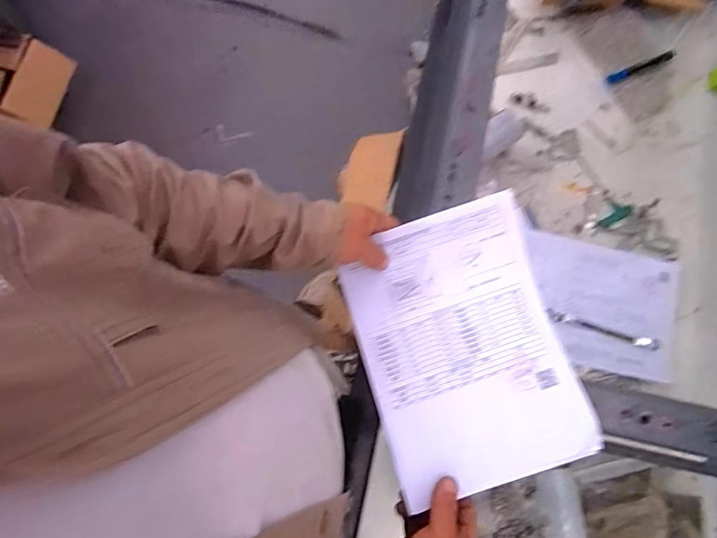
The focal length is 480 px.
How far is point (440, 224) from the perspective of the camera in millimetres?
545

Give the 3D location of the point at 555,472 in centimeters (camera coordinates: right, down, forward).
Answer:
(30.1, 31.2, 73.9)

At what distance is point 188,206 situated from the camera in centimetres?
42.8

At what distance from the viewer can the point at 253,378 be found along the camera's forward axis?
0.349m

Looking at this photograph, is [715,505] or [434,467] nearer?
[434,467]

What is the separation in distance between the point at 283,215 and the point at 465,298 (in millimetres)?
232

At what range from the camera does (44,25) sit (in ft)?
5.633

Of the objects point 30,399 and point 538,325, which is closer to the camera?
point 30,399

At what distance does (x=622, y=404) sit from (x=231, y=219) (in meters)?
0.460

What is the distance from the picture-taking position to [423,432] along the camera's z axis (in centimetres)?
51.5

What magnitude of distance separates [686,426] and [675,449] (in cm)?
3.2

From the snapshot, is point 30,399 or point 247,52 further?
point 247,52

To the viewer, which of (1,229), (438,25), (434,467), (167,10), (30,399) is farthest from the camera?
(167,10)

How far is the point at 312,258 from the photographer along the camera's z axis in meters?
0.493

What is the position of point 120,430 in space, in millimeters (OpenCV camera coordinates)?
(-117, 79, 237)

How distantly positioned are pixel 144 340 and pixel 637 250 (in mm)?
871

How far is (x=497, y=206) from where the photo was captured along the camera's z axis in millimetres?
539

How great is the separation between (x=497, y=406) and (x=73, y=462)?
1.382ft

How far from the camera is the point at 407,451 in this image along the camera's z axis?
509 mm

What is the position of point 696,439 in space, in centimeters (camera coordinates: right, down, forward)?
(36.6, 18.4, 52.2)

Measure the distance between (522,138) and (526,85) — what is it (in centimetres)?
12.9

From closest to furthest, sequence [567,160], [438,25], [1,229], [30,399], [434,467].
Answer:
[30,399] < [1,229] < [434,467] < [438,25] < [567,160]

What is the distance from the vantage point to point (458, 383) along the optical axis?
20.96 inches
